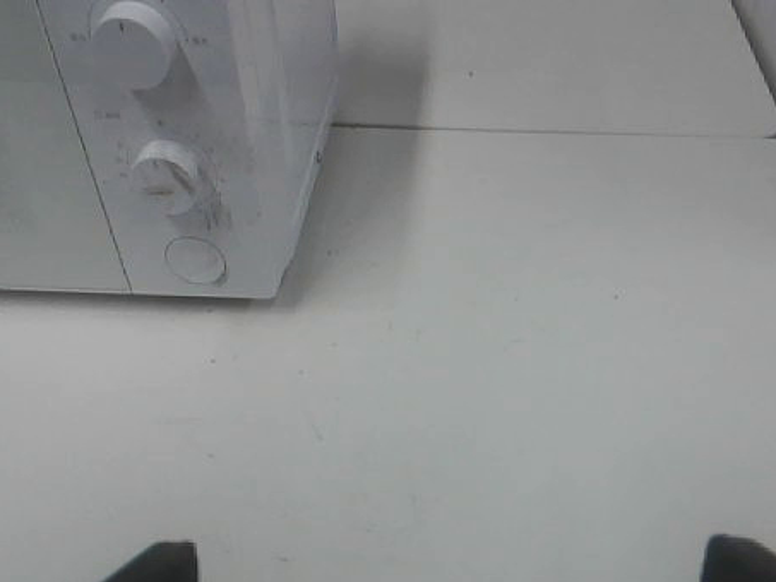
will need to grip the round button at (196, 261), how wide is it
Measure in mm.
36 mm
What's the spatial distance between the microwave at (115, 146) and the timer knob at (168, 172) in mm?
37 mm
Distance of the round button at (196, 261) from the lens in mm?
523 mm
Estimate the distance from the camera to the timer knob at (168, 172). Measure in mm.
459 mm
